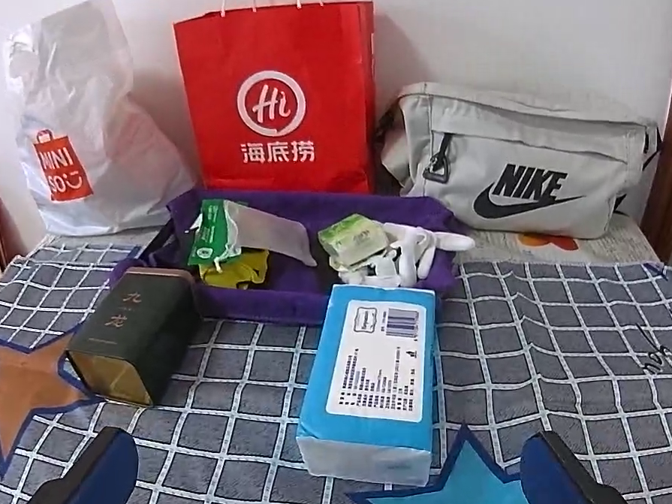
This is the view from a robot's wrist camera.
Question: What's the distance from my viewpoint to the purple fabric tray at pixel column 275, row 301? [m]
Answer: Around 0.436 m.

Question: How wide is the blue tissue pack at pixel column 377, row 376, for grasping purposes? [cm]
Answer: Somewhere near 9.1 cm.

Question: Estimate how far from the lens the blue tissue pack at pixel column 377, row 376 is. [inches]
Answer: It's roughly 12.8 in from the lens.

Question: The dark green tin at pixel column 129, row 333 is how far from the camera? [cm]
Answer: Looks like 36.5 cm.

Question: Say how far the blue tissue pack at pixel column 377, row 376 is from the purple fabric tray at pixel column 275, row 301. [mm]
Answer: roughly 149 mm

